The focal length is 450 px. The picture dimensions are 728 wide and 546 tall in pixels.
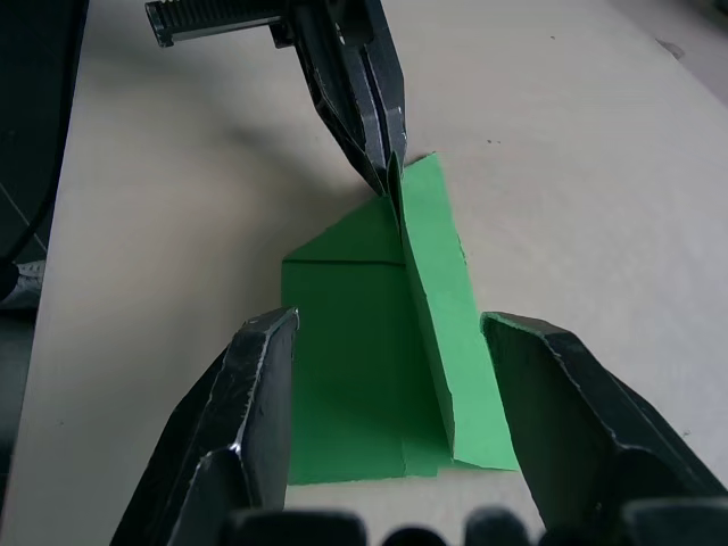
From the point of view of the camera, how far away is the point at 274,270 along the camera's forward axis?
16.4 cm

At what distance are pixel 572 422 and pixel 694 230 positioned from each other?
19.7 centimetres

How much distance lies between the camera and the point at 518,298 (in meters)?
0.164

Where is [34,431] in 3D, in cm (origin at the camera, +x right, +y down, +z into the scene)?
(-9.1, 4.4, 12.0)

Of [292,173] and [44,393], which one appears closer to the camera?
[44,393]

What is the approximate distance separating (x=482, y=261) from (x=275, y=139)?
0.108 metres

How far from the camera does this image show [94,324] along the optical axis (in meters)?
0.142

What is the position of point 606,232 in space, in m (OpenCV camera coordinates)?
(0.111, -0.017, 0.201)

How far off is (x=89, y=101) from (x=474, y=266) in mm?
187

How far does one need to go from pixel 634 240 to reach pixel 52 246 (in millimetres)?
239

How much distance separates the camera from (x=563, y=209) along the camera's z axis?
0.203 metres

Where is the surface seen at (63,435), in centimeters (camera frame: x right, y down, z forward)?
(-8.3, 4.6, 12.1)

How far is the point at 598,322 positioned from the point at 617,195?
0.271 ft

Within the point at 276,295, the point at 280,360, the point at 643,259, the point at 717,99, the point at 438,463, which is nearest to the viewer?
the point at 280,360

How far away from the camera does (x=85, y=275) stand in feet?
0.497

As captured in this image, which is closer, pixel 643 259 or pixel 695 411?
pixel 695 411

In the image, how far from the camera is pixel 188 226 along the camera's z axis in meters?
0.170

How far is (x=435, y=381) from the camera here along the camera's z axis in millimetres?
136

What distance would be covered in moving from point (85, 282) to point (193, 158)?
7.0 cm

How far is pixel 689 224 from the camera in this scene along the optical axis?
0.213 meters

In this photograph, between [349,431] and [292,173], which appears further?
[292,173]

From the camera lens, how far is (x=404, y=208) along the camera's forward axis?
176 millimetres

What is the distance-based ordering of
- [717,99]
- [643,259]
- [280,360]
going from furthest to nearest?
[717,99], [643,259], [280,360]
